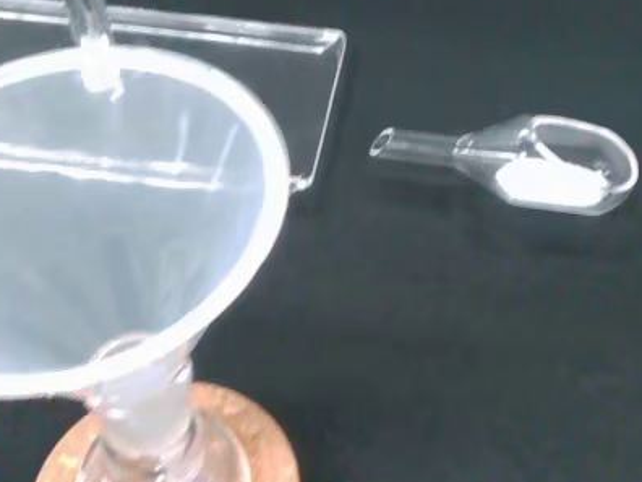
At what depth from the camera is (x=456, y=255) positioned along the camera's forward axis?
0.386 meters

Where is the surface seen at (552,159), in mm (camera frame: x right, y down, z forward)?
(93, -33, 398)

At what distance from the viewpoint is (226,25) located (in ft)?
1.560

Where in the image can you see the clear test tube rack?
(227,59)

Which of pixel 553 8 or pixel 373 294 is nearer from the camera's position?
pixel 373 294

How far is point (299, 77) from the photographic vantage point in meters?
0.452

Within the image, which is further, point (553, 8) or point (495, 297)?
point (553, 8)

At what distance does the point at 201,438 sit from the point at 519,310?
0.461 ft

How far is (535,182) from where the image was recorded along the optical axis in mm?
398

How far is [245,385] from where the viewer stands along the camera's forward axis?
35.2cm

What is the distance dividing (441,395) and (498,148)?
0.110 m

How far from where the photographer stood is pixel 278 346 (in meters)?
0.362

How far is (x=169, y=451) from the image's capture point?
0.881 ft

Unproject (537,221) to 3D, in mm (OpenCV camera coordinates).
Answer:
(87, -8, 395)

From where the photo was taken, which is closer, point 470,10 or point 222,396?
point 222,396

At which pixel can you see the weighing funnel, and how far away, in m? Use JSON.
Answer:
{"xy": [547, 167], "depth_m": 0.397}

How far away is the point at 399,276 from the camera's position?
38.0 cm

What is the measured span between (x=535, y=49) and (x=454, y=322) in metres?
0.161

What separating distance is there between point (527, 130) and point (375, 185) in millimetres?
66
